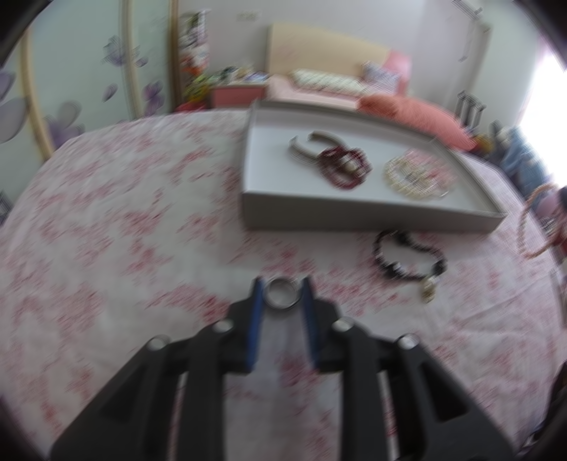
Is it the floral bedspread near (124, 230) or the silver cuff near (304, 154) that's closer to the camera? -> The floral bedspread.
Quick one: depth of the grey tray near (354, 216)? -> 5.9 inches.
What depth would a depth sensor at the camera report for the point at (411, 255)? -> 6.2 inches.
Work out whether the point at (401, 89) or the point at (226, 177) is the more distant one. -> The point at (401, 89).
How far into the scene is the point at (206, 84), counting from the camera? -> 58.7 inches.
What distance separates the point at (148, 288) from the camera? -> 4.6 inches.
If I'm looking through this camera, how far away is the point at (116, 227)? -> 5.6 inches.
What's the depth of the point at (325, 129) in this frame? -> 11.0 inches.
